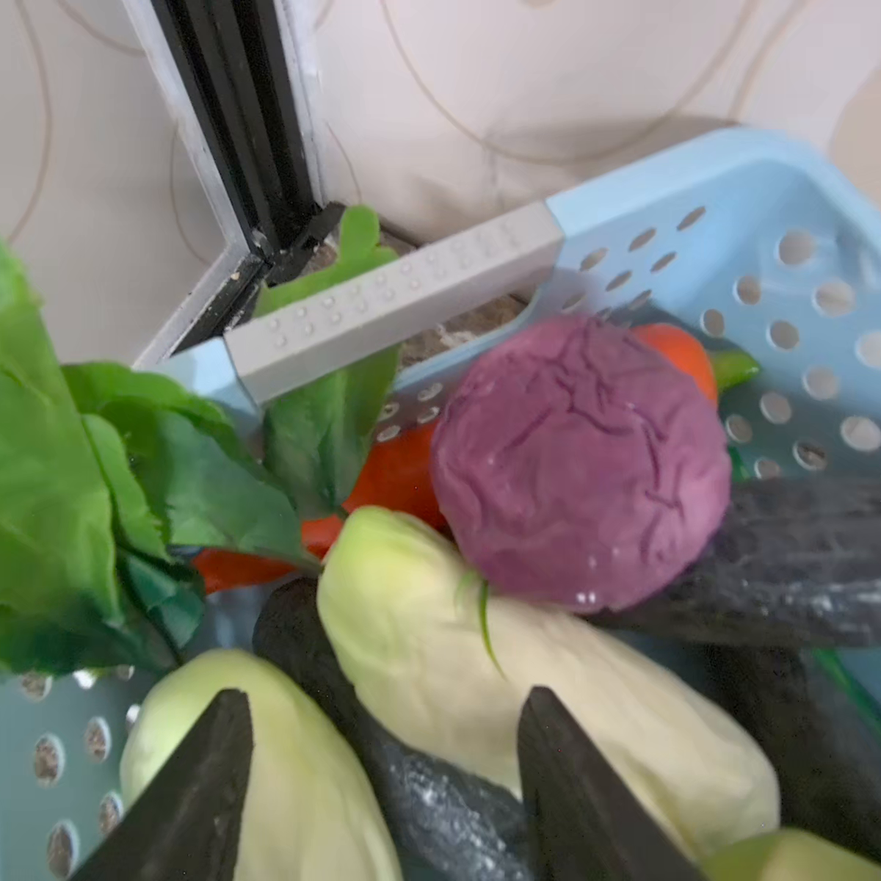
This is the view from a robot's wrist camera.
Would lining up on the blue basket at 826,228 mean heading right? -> Yes
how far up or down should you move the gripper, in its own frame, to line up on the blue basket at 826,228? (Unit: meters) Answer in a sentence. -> The TCP, moving up or down in the tool frame to center on the blue basket at 826,228, needs to go 0.077 meters up.
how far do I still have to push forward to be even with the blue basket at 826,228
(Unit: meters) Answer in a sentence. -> The axial distance from the jaws to the blue basket at 826,228 is 0.068 meters.
